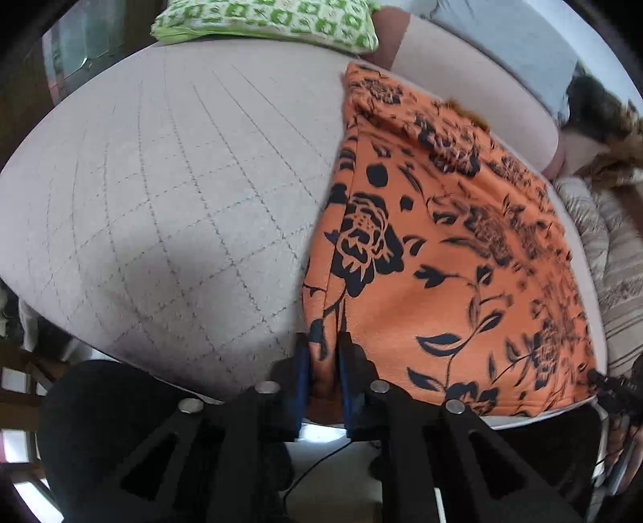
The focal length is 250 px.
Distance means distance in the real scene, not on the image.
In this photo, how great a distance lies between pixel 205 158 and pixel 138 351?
0.140 meters

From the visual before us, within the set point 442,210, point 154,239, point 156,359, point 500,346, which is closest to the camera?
point 156,359

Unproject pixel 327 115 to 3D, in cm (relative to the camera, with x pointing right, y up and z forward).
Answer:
(0.7, 17.4, 22.6)

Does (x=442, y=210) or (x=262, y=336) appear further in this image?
(x=442, y=210)

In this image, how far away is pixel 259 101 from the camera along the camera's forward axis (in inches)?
8.21

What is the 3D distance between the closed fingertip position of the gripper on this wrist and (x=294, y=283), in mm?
35

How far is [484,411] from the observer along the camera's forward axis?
0.136 meters

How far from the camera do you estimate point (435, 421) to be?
6.0cm

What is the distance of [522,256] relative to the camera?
0.216 m

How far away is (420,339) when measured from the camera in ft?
0.458

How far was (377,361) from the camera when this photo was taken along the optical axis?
0.425ft

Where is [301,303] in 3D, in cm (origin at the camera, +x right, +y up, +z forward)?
(-1.0, -1.4, 13.1)

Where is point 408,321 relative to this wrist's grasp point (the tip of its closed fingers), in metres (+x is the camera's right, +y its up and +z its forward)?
(0.053, 0.008, 0.012)

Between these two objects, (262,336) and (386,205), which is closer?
(262,336)

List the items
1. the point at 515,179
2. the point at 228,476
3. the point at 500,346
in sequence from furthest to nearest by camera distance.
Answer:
the point at 515,179
the point at 500,346
the point at 228,476

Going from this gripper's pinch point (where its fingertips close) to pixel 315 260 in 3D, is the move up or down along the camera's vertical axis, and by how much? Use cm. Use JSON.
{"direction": "up", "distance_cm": 4.4}

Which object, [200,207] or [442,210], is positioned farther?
[442,210]

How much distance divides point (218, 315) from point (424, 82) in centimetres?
72.7

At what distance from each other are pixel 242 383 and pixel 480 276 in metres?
0.189

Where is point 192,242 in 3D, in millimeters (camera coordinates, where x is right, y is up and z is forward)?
(-74, 20, 128)

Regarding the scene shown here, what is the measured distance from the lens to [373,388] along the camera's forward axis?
74 millimetres

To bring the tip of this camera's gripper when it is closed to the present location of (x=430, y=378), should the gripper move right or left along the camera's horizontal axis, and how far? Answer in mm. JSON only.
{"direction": "right", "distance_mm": 69}

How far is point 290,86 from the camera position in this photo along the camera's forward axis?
9.59 inches

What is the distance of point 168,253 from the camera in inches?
4.77

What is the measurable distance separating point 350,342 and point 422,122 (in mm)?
288

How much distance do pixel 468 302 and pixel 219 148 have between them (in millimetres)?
223

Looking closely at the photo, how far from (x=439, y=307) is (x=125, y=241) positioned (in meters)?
0.207
